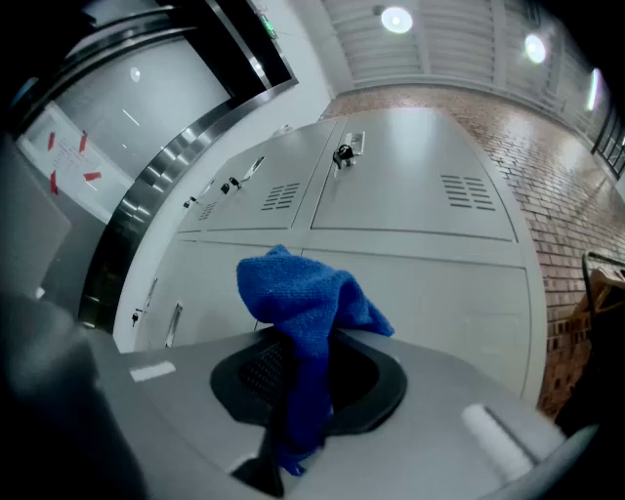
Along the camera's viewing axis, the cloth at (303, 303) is 7.7 centimeters out.
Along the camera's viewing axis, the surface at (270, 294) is 7.6 centimeters out.
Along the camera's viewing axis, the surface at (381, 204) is 17.1 centimeters out.
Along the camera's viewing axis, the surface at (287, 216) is 22.4 centimeters out.
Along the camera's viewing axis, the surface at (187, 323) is 20.3 centimeters out.
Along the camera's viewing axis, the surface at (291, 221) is 21.5 centimeters out.
